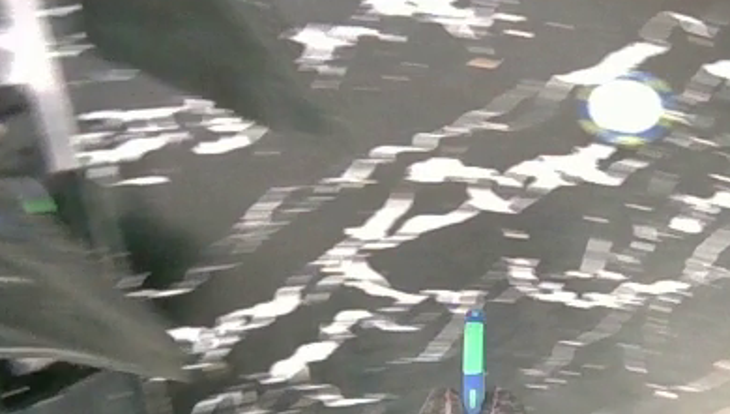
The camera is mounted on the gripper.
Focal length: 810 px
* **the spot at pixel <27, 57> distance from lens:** 57 cm
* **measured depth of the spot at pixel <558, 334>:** 37 cm
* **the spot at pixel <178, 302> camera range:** 46 cm
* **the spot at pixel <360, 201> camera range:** 44 cm
